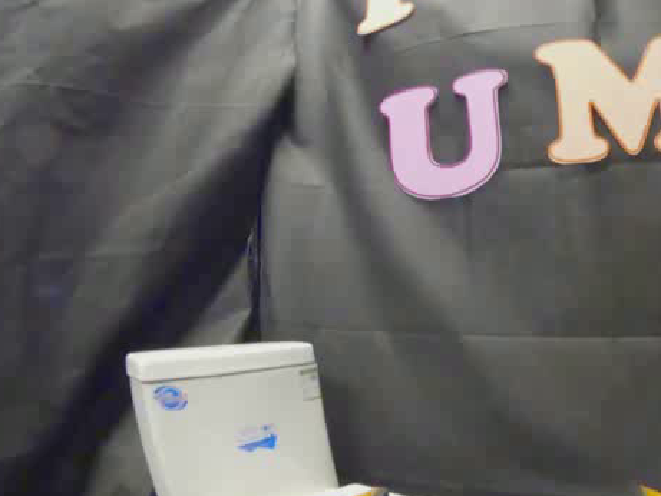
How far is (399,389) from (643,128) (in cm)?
75.0

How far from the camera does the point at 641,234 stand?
2.157 ft

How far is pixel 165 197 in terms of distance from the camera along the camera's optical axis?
101.0cm

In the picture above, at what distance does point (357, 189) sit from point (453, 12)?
1.744 ft

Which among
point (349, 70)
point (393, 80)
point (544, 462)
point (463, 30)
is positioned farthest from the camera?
point (349, 70)

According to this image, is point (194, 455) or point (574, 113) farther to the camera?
point (574, 113)

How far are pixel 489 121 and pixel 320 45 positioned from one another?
0.592 metres

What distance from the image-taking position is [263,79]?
116.1 centimetres

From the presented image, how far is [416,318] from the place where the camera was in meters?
0.922

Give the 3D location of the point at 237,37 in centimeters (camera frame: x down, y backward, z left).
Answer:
(-63.3, -113.4, 30.9)

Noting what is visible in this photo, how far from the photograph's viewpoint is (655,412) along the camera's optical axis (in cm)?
59.7

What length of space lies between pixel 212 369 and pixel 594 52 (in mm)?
915

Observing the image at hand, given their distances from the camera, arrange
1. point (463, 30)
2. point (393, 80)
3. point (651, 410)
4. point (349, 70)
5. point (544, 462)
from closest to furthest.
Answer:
1. point (651, 410)
2. point (544, 462)
3. point (463, 30)
4. point (393, 80)
5. point (349, 70)

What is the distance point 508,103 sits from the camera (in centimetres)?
83.7

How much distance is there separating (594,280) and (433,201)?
37.1 cm

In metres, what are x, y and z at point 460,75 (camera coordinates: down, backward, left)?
(-0.428, -0.918, -0.240)

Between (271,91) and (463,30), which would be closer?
(463,30)

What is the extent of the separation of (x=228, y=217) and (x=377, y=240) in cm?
37.9

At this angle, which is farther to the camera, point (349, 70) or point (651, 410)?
point (349, 70)

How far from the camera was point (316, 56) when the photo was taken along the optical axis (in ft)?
3.861

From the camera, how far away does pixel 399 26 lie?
1.050 meters

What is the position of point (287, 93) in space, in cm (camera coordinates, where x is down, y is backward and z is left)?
(-46.1, -119.6, 14.6)

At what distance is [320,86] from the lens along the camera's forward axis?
1.160 meters
